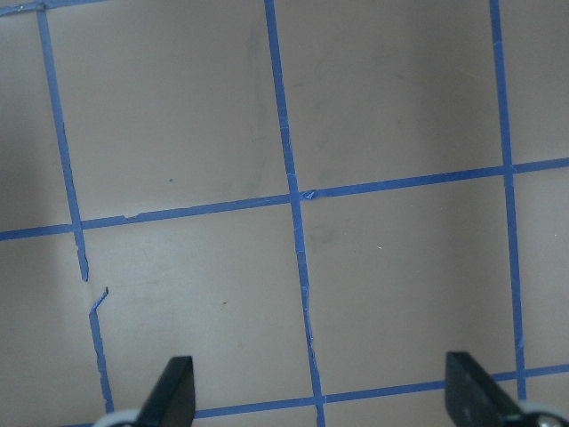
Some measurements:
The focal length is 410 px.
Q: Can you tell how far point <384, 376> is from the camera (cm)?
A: about 47.7 cm
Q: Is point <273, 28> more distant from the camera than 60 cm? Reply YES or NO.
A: NO
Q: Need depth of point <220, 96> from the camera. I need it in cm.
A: about 44.0 cm
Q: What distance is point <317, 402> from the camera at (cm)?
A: about 48.1 cm
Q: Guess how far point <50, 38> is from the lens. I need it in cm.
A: about 43.3 cm
